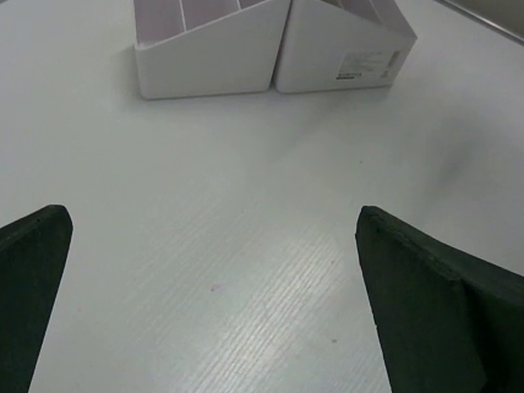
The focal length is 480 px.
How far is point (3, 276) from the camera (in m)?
0.107
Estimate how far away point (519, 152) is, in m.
0.514
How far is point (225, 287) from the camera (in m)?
0.400
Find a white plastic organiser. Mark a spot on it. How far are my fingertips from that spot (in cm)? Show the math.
Where the fingertips would meet: at (211, 215), depth: about 14.9 cm
White plastic organiser: at (208, 22), depth: about 43.7 cm
Forward = object depth - fingertip depth = 43.7 - 14.9 = 28.8 cm
Right of the fingertips: about -1.4 cm
Down from the fingertips: about -14.4 cm
Total distance = sqrt(forward^2 + right^2 + down^2) = sqrt(28.8^2 + (-1.4)^2 + (-14.4)^2) = 32.2 cm
